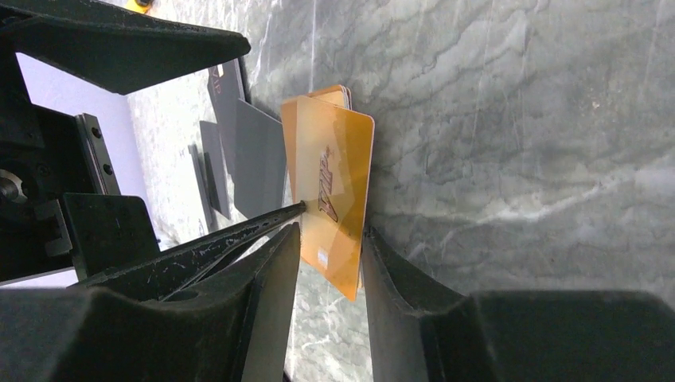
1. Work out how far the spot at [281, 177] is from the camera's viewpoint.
0.210 m or so.
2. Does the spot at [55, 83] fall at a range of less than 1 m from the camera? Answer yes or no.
yes
